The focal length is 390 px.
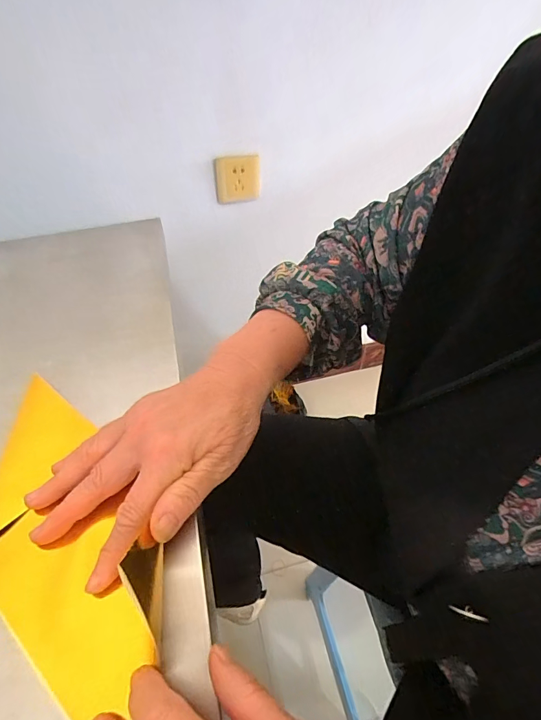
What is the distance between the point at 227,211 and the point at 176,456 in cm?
68.6

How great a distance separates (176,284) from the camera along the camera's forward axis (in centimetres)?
92.8

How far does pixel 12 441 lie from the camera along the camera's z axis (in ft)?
0.972

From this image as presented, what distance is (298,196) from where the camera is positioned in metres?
0.845

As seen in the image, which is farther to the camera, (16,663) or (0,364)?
(0,364)

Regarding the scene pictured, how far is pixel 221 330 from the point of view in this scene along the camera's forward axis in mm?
1052

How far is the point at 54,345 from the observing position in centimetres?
36.6

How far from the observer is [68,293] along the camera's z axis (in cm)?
41.6

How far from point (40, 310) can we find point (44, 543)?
9.65 inches

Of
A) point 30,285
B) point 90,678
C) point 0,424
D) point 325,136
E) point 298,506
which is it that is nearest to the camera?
point 90,678

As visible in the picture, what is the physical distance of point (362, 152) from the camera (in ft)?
2.579

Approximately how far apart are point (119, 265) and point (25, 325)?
0.116 m

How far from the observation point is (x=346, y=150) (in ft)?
2.559

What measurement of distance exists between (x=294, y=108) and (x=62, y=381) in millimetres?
584

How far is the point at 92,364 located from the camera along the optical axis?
0.351 m

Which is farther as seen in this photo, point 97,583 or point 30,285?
point 30,285

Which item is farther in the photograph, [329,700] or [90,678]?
[329,700]

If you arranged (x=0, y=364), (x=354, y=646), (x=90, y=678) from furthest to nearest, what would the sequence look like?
(x=354, y=646) > (x=0, y=364) > (x=90, y=678)

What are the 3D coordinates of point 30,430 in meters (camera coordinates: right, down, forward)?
(-0.187, 0.055, 0.303)

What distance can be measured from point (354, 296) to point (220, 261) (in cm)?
62.5

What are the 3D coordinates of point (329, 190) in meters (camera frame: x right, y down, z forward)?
(0.129, -0.371, 0.849)

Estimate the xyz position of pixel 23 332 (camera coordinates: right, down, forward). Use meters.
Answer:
(-0.241, -0.027, 0.380)

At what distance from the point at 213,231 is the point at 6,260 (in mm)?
470
